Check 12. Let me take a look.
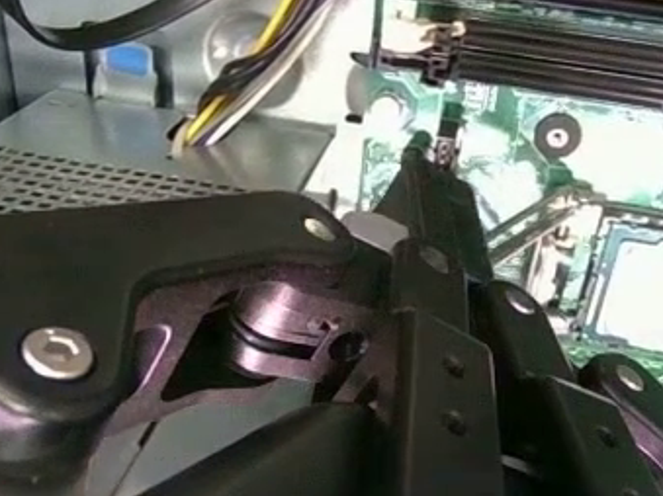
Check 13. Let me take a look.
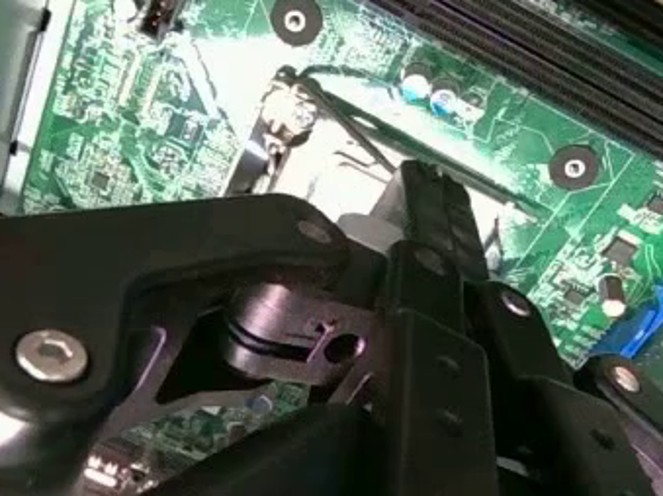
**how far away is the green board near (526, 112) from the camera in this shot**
18.1 cm

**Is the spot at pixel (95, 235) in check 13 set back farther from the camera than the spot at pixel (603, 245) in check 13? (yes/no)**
no

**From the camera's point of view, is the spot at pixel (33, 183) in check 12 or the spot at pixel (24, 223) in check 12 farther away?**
the spot at pixel (33, 183) in check 12

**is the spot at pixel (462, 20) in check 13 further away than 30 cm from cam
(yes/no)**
no

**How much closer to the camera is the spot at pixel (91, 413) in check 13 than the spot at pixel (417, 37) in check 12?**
10.4 cm

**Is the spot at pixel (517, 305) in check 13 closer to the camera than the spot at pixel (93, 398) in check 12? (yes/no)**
no

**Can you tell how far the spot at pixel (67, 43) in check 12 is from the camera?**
16.6 cm

